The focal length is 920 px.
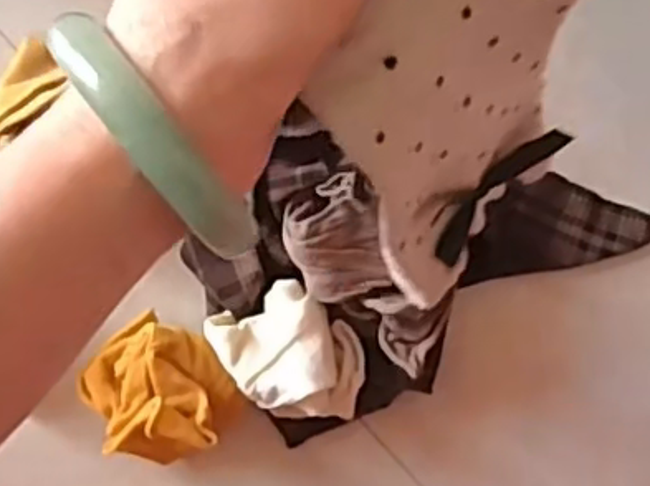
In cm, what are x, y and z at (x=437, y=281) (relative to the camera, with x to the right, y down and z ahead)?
(3.6, 1.2, 29.2)

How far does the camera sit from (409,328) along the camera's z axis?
0.479m

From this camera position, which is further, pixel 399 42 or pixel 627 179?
pixel 627 179

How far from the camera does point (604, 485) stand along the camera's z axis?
541mm

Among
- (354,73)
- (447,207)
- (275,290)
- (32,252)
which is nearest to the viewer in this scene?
(32,252)

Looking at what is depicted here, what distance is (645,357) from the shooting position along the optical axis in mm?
544

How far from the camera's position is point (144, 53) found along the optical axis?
19.4 centimetres

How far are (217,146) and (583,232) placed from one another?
1.204ft

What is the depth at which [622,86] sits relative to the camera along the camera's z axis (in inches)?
20.46

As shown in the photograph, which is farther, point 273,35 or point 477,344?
point 477,344

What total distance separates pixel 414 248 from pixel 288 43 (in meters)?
0.100

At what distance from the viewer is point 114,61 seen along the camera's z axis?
19.4cm

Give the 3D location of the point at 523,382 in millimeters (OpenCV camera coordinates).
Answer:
(115, 81, 529)

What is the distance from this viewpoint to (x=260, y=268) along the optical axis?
0.489 metres

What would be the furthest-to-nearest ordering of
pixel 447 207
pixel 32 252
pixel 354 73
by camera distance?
pixel 447 207 > pixel 354 73 > pixel 32 252

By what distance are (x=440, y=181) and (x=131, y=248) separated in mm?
97

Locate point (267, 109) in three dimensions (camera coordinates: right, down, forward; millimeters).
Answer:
(-12, -29, 202)

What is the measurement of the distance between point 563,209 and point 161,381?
242 millimetres

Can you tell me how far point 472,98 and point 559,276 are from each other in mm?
303

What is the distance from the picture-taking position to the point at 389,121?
224 mm

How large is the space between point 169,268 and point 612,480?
289 mm

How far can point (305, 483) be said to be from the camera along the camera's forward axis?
523mm

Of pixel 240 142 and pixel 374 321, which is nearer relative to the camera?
pixel 240 142
